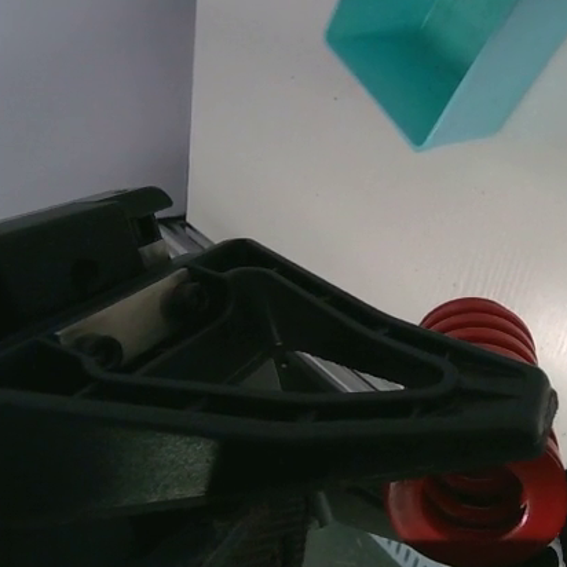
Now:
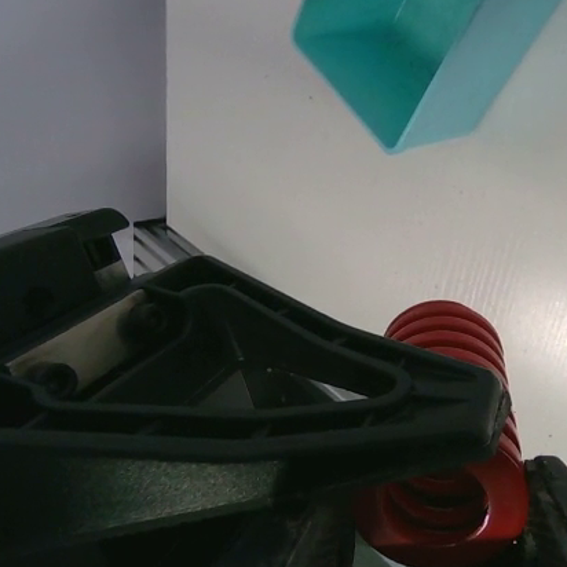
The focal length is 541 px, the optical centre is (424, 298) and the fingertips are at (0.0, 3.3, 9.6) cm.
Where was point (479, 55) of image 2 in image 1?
[508, 58]
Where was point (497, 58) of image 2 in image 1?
[524, 61]
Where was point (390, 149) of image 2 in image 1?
[417, 146]
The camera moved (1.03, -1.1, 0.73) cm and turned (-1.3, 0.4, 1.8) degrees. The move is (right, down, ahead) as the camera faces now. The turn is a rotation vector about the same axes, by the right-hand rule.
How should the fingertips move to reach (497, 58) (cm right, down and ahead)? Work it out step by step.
In image 1: (524, 61)
Lens distortion: small, but the parallax is too slight for a reliable depth
Depth by eye ≈ 28.2 cm
Right of the camera = (x - centre x) · depth / focal length = (497 - 424) · 28.2 / 541 = 3.8 cm
Down from the camera = (y - centre y) · depth / focal length = (58 - 298) · 28.2 / 541 = -12.5 cm
Offset = (right, down, depth) - fingertips = (3.8, -12.5, 28.2) - (0.0, 3.3, 9.6) = (3.8, -15.8, 18.6) cm
Between the fingers? no
